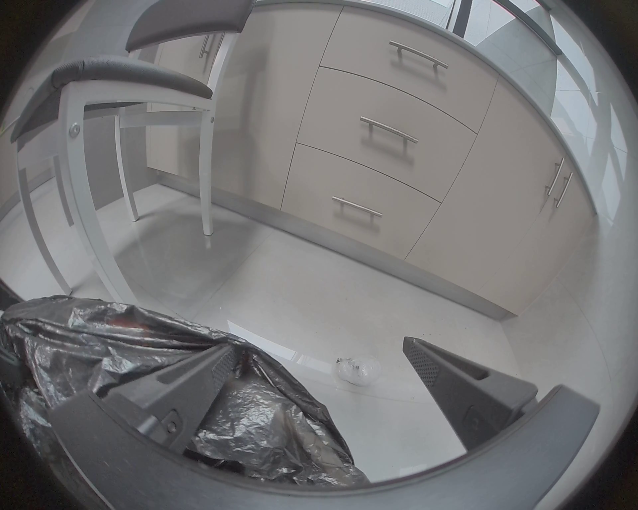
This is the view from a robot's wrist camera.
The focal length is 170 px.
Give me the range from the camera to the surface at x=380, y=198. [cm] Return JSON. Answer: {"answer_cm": 46.6}
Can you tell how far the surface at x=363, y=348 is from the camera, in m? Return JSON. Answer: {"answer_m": 0.385}
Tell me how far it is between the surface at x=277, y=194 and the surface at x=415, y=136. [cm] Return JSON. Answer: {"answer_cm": 43.8}
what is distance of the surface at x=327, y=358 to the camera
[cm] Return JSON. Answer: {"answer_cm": 34.3}
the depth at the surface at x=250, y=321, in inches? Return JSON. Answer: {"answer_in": 14.1}
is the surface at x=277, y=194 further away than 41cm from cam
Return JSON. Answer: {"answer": true}
